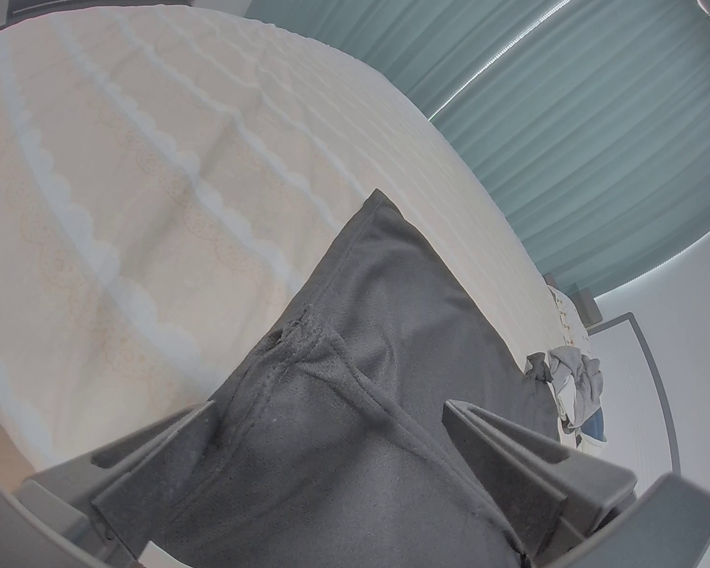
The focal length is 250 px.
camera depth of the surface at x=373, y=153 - 33.8 cm
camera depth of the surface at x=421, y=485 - 13.7 cm
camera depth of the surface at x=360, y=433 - 13.0 cm
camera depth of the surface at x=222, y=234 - 13.3 cm
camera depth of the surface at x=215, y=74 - 19.5 cm
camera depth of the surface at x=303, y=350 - 12.8 cm
